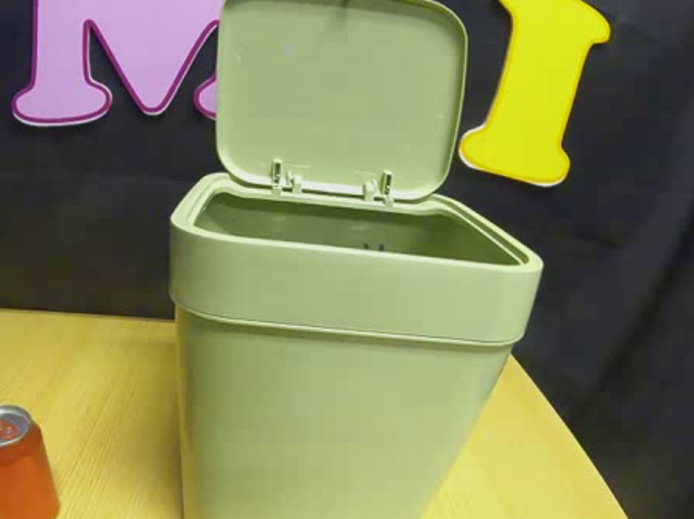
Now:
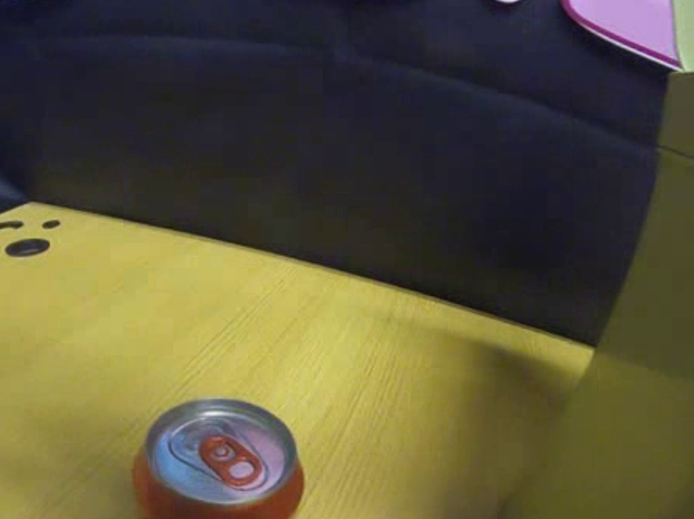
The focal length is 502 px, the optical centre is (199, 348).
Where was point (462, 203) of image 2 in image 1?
[159, 255]
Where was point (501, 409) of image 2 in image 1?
hidden
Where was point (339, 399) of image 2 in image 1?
[94, 404]
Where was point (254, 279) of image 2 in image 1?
[33, 335]
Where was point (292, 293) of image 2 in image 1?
[60, 340]
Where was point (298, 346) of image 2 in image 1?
[66, 376]
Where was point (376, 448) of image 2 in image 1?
[121, 427]
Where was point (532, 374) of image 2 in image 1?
hidden
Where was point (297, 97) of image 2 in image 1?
[32, 205]
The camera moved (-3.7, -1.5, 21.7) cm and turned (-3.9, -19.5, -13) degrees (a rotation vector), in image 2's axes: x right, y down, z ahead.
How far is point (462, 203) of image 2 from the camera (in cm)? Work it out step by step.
Same point in image 1: (159, 255)
Lens distortion: too large to triangulate
Estimated depth ≈ 38.7 cm
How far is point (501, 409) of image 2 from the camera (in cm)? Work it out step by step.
Same point in image 1: hidden, so can't triangulate
Estimated depth ≈ 34.9 cm
